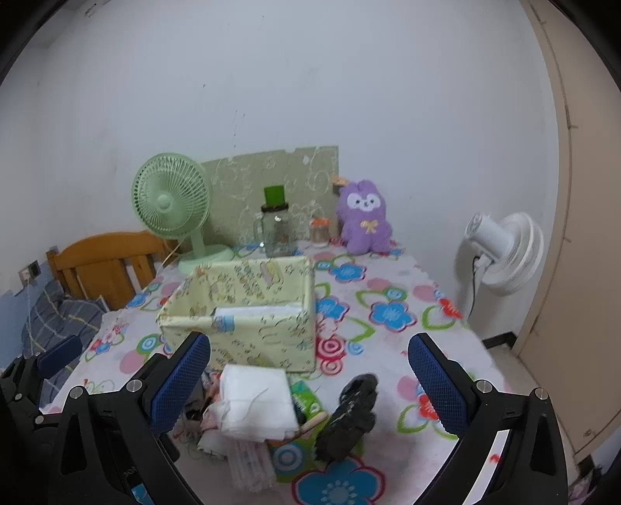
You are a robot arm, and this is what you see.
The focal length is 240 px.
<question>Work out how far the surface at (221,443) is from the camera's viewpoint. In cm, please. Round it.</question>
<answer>18 centimeters</answer>
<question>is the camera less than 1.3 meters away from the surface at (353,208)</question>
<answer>yes</answer>
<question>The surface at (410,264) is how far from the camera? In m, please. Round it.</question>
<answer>0.53 meters</answer>
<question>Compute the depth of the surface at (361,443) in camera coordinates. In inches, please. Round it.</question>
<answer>7 inches</answer>
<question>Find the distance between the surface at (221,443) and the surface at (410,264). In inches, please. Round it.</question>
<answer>20 inches</answer>
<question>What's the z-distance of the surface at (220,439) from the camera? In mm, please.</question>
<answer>185 millimeters</answer>
